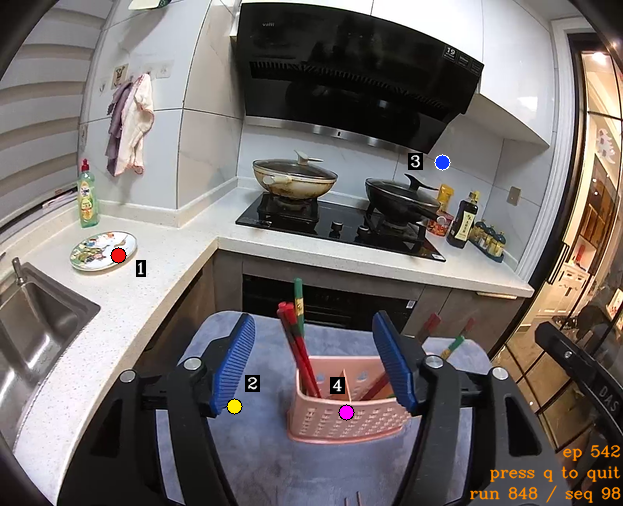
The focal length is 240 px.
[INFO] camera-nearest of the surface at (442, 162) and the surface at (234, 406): the surface at (234, 406)
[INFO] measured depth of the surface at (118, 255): 44.1cm
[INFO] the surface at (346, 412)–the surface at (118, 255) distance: 57.7cm
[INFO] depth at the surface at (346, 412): 22.4cm
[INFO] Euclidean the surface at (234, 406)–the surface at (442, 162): 134.3cm
